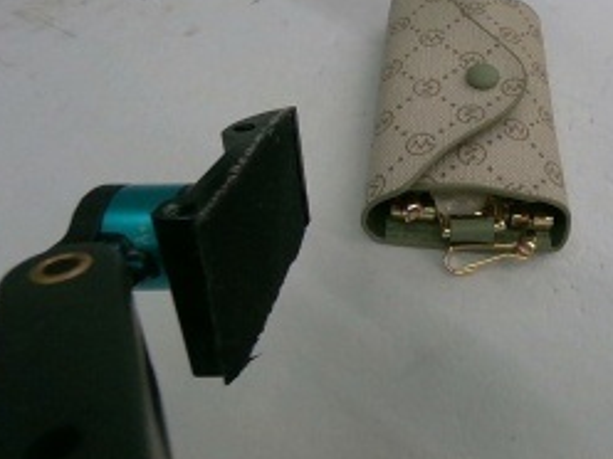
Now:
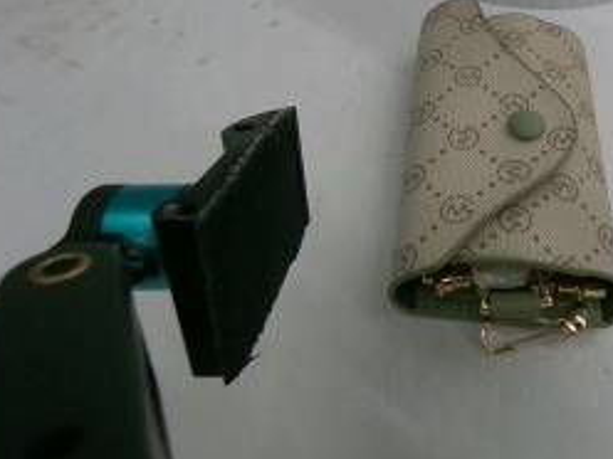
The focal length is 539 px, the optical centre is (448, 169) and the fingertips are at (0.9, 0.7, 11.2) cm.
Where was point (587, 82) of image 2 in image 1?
[541, 49]
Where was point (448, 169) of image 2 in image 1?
[413, 112]
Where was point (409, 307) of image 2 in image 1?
[379, 235]
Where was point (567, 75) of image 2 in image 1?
[522, 40]
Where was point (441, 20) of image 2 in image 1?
out of view
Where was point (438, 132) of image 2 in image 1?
[405, 83]
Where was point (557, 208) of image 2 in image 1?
[509, 146]
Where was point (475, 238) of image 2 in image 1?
[437, 168]
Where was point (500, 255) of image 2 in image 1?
[458, 182]
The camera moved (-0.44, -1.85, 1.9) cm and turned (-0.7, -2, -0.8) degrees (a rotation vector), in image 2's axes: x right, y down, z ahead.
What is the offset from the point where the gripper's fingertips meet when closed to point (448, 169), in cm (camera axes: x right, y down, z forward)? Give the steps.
In image 1: (413, 112)
Lens distortion: small
Without the rotation = (413, 112) rotated by (0.7, 2, 0.8) degrees = (433, 105)
Shift in y = 105 - 169 = -64 px
Pixels from centre = 105 - 169 = -64 px
Depth = (focal length * move down - pixels from centre * move ahead) / shift = (539 * (-1.85) - (-64) * 1.9) / (-64) = (-997.15 - (-121.6)) / (-64) = -875.55 / (-64) = 13.7 cm
Right of the camera = (x - centre x) * depth / focal length = (448 - 448) * 13.7 / 539 = 0.0 cm
Down from the camera = (y - centre y) * depth / focal length = (169 - 169) * 13.7 / 539 = 0.0 cm
Offset = (right, down, depth) - fingertips = (0.0, 0.0, 13.7) - (0.9, 0.7, 11.2) = (-0.9, -0.7, 2.5) cm
Between the fingers? no
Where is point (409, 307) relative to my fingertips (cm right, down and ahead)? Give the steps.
In image 1: (379, 235)
Lens distortion: small
Without the rotation = (379, 235) rotated by (0.7, 2, 0.8) degrees = (397, 227)
Shift in y = 227 - 307 = -80 px
Pixels from centre = 227 - 169 = 58 px
Depth = (focal length * move down - pixels from centre * move ahead) / shift = (539 * (-1.85) - 58 * 1.9) / (-80) = (-997.15 - 110.2) / (-80) = -1107.35 / (-80) = 13.8 cm
Right of the camera = (x - centre x) * depth / focal length = (409 - 448) * 13.8 / 539 = -1.0 cm
Down from the camera = (y - centre y) * depth / focal length = (307 - 169) * 13.8 / 539 = 3.5 cm
Offset = (right, down, depth) - fingertips = (-1.0, 3.5, 13.8) - (0.9, 0.7, 11.2) = (-1.9, 2.8, 2.6) cm
Between the fingers? no
